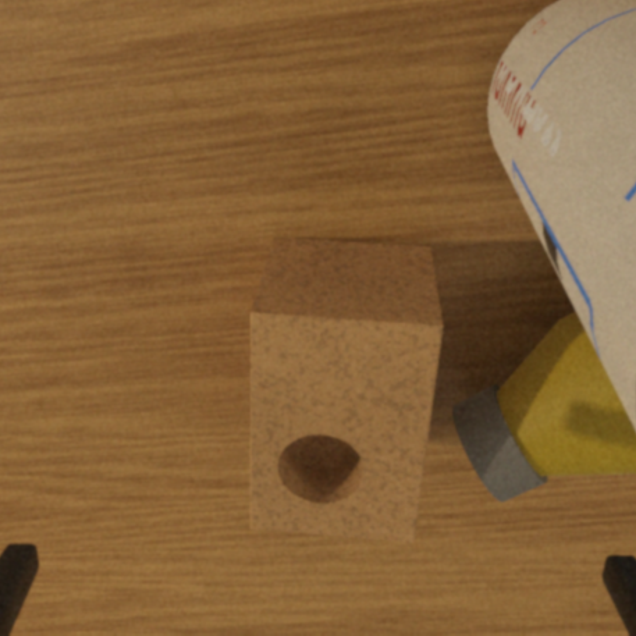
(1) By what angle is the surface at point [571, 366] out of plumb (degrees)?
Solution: 26 degrees
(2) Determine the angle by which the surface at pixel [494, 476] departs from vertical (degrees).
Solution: 83 degrees
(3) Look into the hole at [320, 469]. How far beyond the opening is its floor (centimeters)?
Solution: 1.4 cm
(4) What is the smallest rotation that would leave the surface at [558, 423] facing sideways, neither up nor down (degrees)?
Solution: 53 degrees
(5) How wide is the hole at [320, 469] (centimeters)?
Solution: 2.2 cm
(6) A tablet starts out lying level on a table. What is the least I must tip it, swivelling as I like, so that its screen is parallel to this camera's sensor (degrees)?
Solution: 29 degrees
